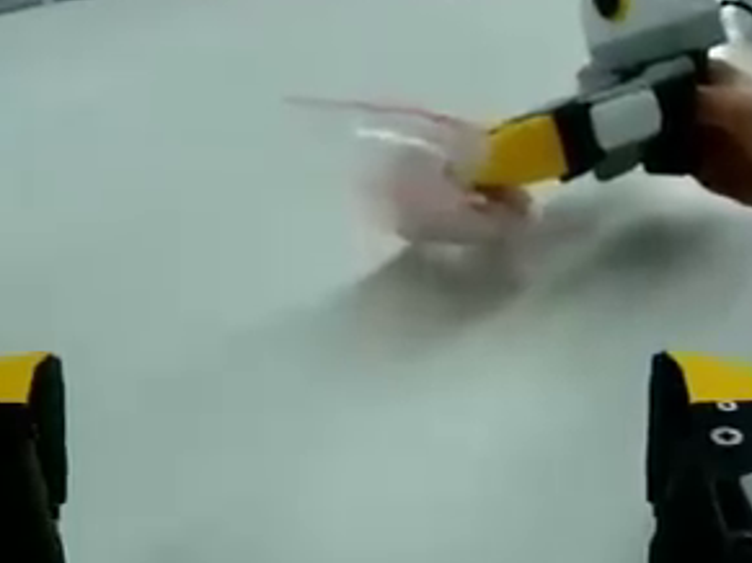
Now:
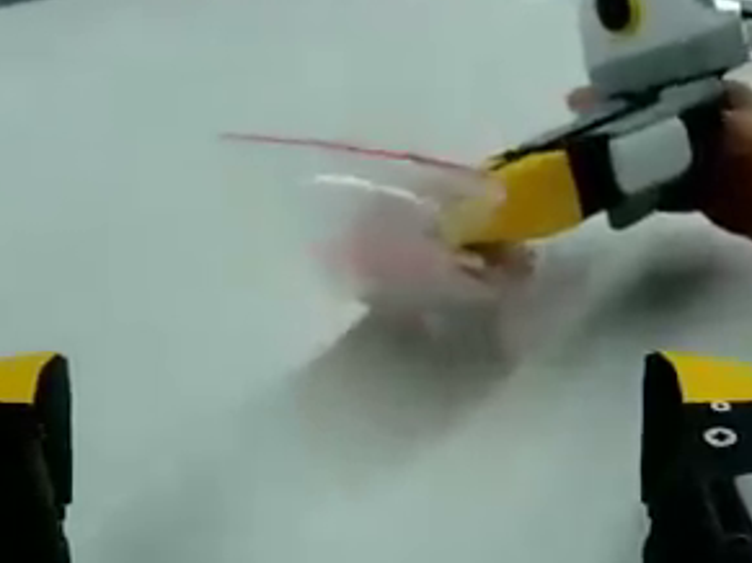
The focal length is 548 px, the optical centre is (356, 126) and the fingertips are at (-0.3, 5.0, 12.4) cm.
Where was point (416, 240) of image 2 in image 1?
[437, 181]
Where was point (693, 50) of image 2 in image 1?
[673, 33]
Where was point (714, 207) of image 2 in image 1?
[703, 172]
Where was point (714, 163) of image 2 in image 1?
[685, 129]
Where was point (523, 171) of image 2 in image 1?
[519, 130]
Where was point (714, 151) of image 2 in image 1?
[685, 118]
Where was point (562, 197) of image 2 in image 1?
[550, 151]
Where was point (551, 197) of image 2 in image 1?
[540, 150]
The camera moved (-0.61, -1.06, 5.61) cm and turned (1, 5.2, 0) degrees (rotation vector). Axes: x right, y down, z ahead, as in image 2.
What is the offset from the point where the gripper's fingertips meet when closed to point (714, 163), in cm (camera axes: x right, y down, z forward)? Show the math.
In image 1: (685, 129)
Lens distortion: significant, but it mostly cancels in the depth
Without the rotation = (685, 129) rotated by (-1, -5.2, 0) degrees = (621, 138)
Parallax in x = 621 - 714 = -93 px
Pixels from centre = 621 - 356 = 265 px
Depth = (focal length * move right - pixels from centre * move ahead) / parallax = (548 * (-0.61) - 265 * 5.61) / (-93) = (-334.28 - 1486.65) / (-93) = -1820.93 / (-93) = 19.6 cm
Right of the camera: about 15.2 cm
Down from the camera: about 1.6 cm
From the fingertips = (right, down, depth) - fingertips = (15.2, 1.6, 19.6) - (-0.3, 5.0, 12.4) = (15.5, -3.4, 7.2) cm
Between the fingers? no
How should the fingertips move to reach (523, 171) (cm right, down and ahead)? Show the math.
In image 1: (519, 130)
Lens distortion: small
Without the rotation = (519, 130) rotated by (-1, -5.2, 0) degrees = (466, 139)
Parallax in x = 466 - 523 = -57 px
Pixels from centre = 466 - 356 = 110 px
Depth = (focal length * move right - pixels from centre * move ahead) / parallax = (548 * (-0.61) - 110 * 5.61) / (-57) = (-334.28 - 617.1) / (-57) = -951.38 / (-57) = 16.7 cm
Right of the camera = (x - centre x) * depth / focal length = (523 - 356) * 16.7 / 548 = 5.1 cm
Down from the camera = (y - centre y) * depth / focal length = (171 - 126) * 16.7 / 548 = 1.4 cm
From the fingertips = (right, down, depth) - fingertips = (5.1, 1.4, 16.7) - (-0.3, 5.0, 12.4) = (5.4, -3.6, 4.3) cm
Between the fingers? no
